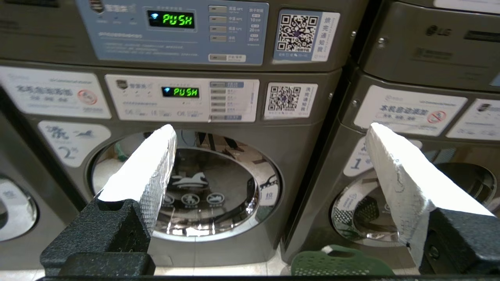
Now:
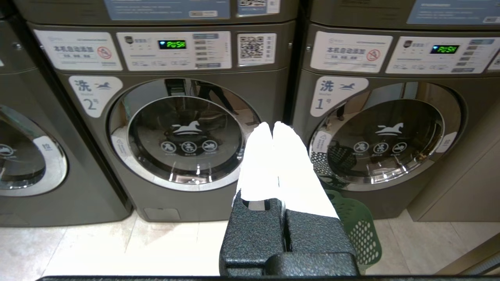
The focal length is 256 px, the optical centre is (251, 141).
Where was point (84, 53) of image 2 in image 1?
[59, 96]
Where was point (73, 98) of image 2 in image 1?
[45, 145]
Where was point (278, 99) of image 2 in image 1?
[305, 154]
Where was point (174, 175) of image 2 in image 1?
[169, 226]
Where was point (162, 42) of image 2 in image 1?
[167, 89]
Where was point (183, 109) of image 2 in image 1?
[187, 161]
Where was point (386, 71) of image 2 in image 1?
[448, 135]
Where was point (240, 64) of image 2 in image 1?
[266, 116]
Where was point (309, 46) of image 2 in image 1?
[356, 101]
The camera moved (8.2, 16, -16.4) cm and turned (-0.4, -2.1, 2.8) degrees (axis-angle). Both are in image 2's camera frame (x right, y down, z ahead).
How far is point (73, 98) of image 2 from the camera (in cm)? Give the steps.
Same point in image 1: (45, 145)
Lens distortion: small
Without the rotation = (45, 145) rotated by (0.4, 2.1, -2.8) degrees = (60, 153)
Parallax in y = 153 − 98 = 55 px
Pixels from centre = 153 − 141 = 12 px
Depth = (focal length × move down − pixels from centre × move ahead) / parallax = (256 × 16 − 12 × (-16.4)) / 55 = (4096 − (-196.8)) / 55 = 4292.8 / 55 = 78.1 cm
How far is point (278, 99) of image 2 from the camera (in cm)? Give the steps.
Same point in image 1: (305, 154)
Lens distortion: small
Without the rotation = (305, 154) rotated by (0.4, 2.1, -2.8) degrees = (315, 149)
Parallax in y = 149 − 99 = 50 px
Pixels from centre = 149 − 141 = 8 px
Depth = (focal length × move down − pixels from centre × move ahead) / parallax = (256 × 16 − 8 × (-16.4)) / 50 = (4096 − (-131.2)) / 50 = 4227.2 / 50 = 84.5 cm
